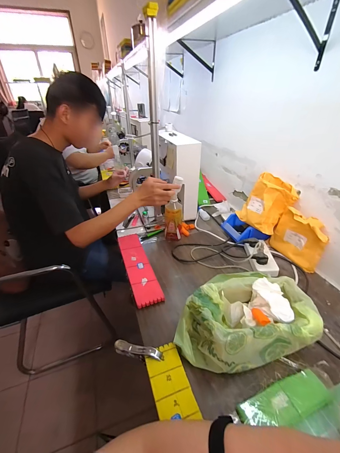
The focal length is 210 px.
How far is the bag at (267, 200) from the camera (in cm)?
76.6
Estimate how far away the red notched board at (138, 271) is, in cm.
71.6
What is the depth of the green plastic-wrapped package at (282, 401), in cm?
39.1
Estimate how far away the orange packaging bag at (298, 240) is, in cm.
69.9
